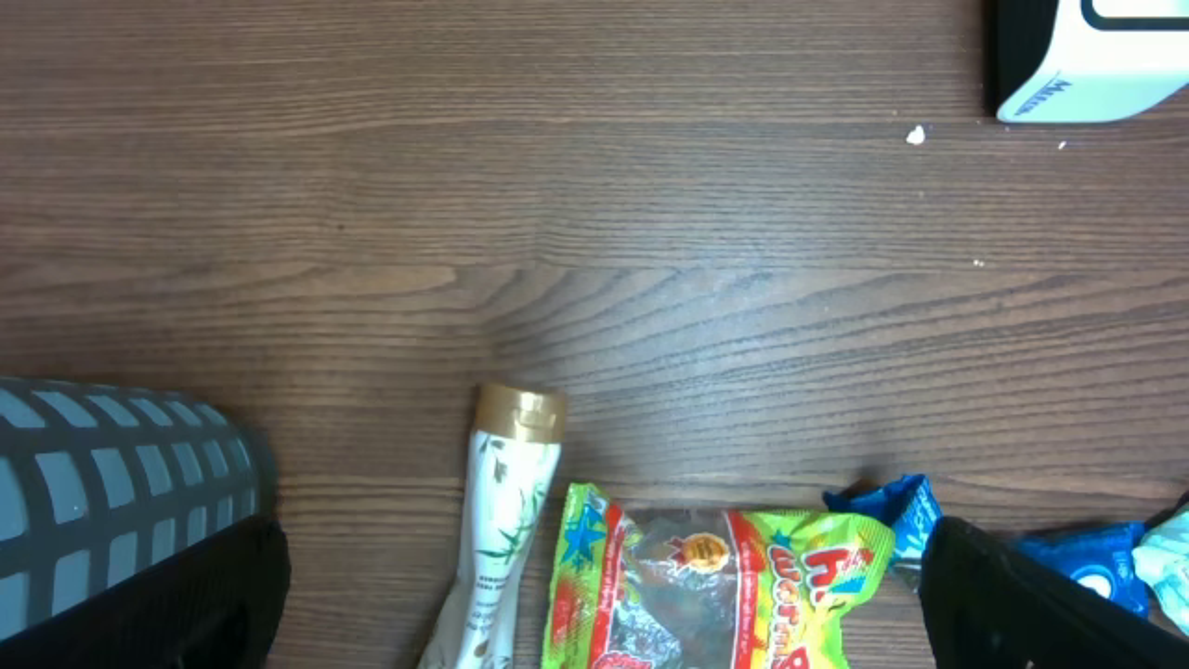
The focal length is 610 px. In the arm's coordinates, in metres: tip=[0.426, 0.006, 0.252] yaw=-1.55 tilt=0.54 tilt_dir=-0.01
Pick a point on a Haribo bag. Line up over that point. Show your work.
Haribo bag: pixel (692, 588)
Spot straight below the gripper: (586, 432)
Error right in the picture ≈ 0.054 m
Error up in the picture ≈ -0.075 m
Picture right, in the arm's axes = (cos(yaw), sin(yaw)) = (cos(-1.55), sin(-1.55)) = (0.021, -1.000)
Picture up, in the arm's axes = (-sin(yaw), cos(yaw)) = (1.000, 0.021)
Move = error right × picture right + error up × picture up = 0.054 × (0.021, -1.000) + (-0.075) × (1.000, 0.021) = (-0.074, -0.056) m
New position = tip + move = (0.426, 0.006) + (-0.074, -0.056) = (0.352, -0.050) m
Distance to move = √((-0.074)² + (-0.056)²) = 0.093 m
Already lined up (within 0.02 m)? 0.093 ≥ 0.02, so no
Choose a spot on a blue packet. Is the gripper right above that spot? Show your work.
Blue packet: pixel (1087, 556)
Spot straight below the gripper: (586, 432)
Error right in the picture ≈ 0.269 m
Error up in the picture ≈ -0.062 m
Picture right, in the arm's axes = (cos(yaw), sin(yaw)) = (cos(-1.55), sin(-1.55)) = (0.021, -1.000)
Picture up, in the arm's axes = (-sin(yaw), cos(yaw)) = (1.000, 0.021)
Move = error right × picture right + error up × picture up = 0.269 × (0.021, -1.000) + (-0.062) × (1.000, 0.021) = (-0.056, -0.270) m
New position = tip + move = (0.426, 0.006) + (-0.056, -0.270) = (0.370, -0.264) m
Distance to move = √((-0.056)² + (-0.270)²) = 0.276 m
Lined up (within 0.02 m)? 0.276 ≥ 0.02, so no
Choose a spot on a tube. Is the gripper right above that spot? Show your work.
Tube: pixel (517, 415)
Spot straight below the gripper: (586, 432)
Error right in the picture ≈ -0.036 m
Error up in the picture ≈ 0.012 m
Picture right, in the arm's axes = (cos(yaw), sin(yaw)) = (cos(-1.55), sin(-1.55)) = (0.021, -1.000)
Picture up, in the arm's axes = (-sin(yaw), cos(yaw)) = (1.000, 0.021)
Move = error right × picture right + error up × picture up = -0.036 × (0.021, -1.000) + 0.012 × (1.000, 0.021) = (0.011, 0.036) m
New position = tip + move = (0.426, 0.006) + (0.011, 0.036) = (0.437, 0.042) m
Distance to move = √(0.011² + 0.036²) = 0.038 m
Lined up (within 0.02 m)? 0.038 ≥ 0.02, so no
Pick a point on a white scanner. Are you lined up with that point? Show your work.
White scanner: pixel (1091, 54)
Spot straight below the gripper: (586, 432)
Error right in the picture ≈ 0.257 m
Error up in the picture ≈ 0.200 m
Picture right, in the arm's axes = (cos(yaw), sin(yaw)) = (cos(-1.55), sin(-1.55)) = (0.021, -1.000)
Picture up, in the arm's axes = (-sin(yaw), cos(yaw)) = (1.000, 0.021)
Move = error right × picture right + error up × picture up = 0.257 × (0.021, -1.000) + 0.200 × (1.000, 0.021) = (0.205, -0.253) m
New position = tip + move = (0.426, 0.006) + (0.205, -0.253) = (0.631, -0.247) m
Distance to move = √(0.205² + (-0.253)²) = 0.326 m
Lined up (within 0.02 m)? 0.326 ≥ 0.02, so no
